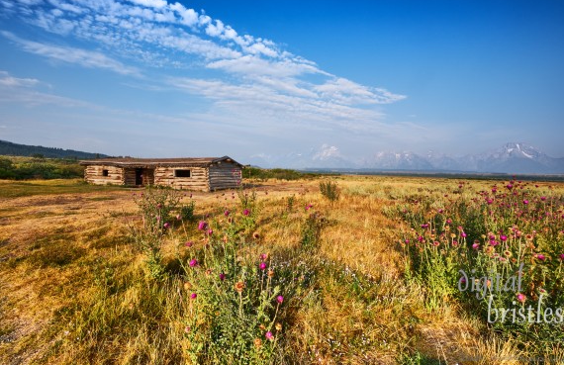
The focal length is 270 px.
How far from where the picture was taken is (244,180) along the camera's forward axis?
33.1 m

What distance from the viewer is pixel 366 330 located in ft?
9.97

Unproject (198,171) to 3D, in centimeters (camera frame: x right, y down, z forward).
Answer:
(-669, -85, 2105)

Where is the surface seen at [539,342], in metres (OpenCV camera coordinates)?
(2.61, 1.62, 2.82)

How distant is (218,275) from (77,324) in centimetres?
185

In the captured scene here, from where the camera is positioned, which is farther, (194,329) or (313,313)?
(313,313)

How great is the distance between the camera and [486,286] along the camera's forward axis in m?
3.17

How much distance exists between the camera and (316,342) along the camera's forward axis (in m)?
2.86

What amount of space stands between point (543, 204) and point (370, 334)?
6676 millimetres

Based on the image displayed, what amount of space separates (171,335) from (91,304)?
4.73 ft

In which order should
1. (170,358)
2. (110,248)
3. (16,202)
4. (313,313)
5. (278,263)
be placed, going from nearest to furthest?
(170,358)
(313,313)
(278,263)
(110,248)
(16,202)

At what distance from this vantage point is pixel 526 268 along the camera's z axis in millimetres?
3314

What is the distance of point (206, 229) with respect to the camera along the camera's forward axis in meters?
3.27

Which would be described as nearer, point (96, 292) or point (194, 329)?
point (194, 329)

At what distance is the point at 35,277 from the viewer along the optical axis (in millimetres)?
4197

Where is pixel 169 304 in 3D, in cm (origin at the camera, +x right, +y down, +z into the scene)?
(-144, 156, 340)

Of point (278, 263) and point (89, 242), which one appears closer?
point (278, 263)

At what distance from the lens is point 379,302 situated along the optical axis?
3.49 m

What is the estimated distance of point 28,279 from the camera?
414 cm

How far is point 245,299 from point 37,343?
2299 mm

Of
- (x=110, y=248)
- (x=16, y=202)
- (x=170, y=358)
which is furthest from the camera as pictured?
(x=16, y=202)

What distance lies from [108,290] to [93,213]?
24.9 feet

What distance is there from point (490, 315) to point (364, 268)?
1736 mm
